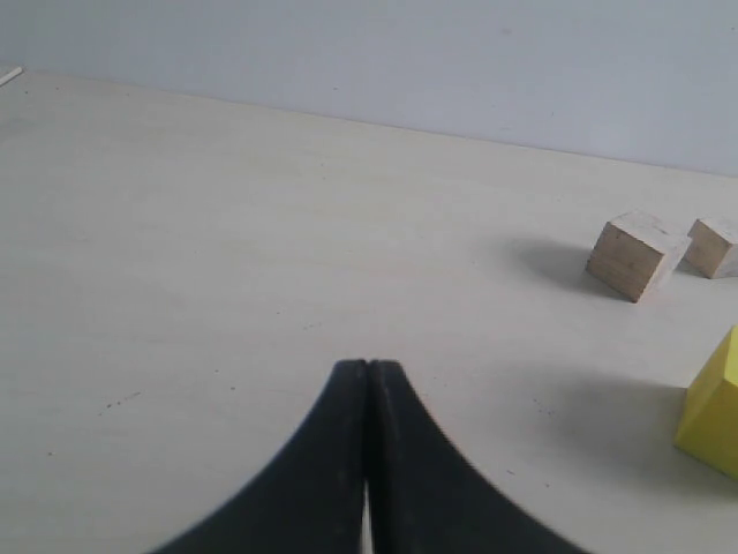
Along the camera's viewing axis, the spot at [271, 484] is 2.8 in out.
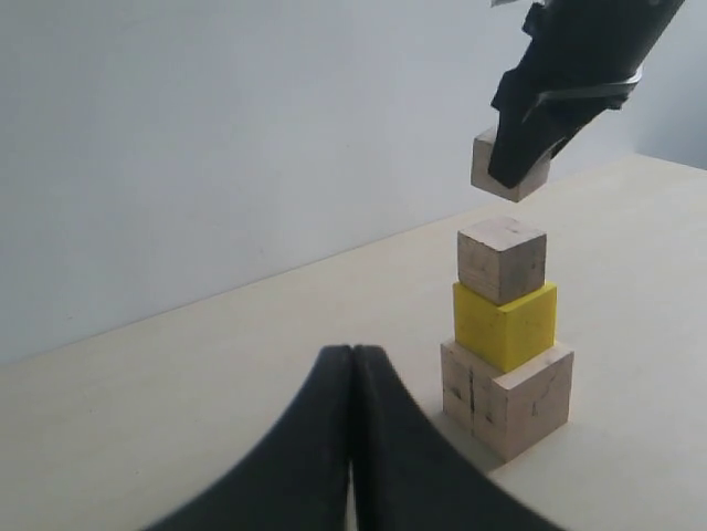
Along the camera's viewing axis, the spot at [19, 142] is 23.1 in out.
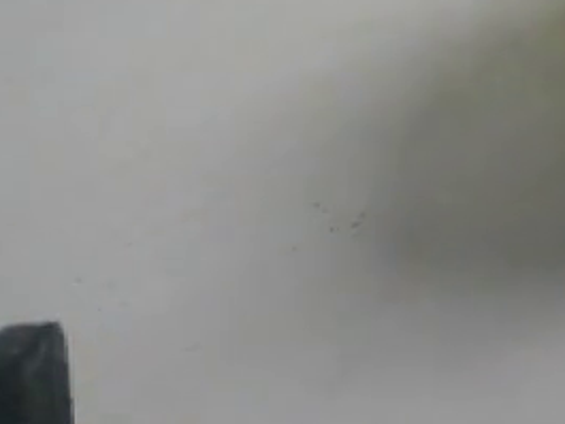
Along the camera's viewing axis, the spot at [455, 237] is 10.7 in out.
